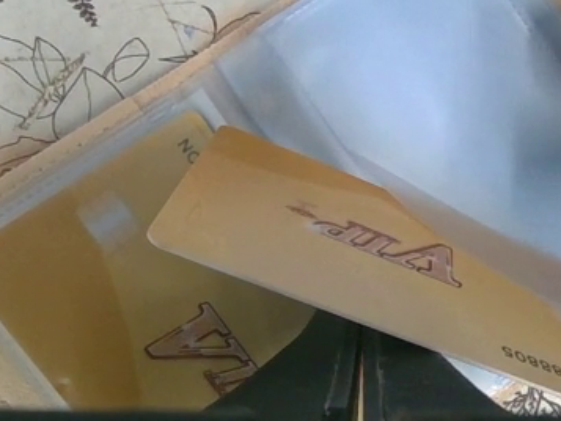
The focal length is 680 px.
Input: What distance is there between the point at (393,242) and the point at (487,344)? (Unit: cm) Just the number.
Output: 2.7
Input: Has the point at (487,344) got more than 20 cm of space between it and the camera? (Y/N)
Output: N.
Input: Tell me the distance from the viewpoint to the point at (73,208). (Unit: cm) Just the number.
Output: 14.2
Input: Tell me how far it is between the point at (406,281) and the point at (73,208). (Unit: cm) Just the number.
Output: 7.0
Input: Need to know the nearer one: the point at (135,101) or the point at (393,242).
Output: point at (393,242)
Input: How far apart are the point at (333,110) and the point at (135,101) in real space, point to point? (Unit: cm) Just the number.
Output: 4.2
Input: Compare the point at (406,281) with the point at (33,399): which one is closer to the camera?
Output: point at (406,281)
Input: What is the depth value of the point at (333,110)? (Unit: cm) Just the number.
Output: 14.7
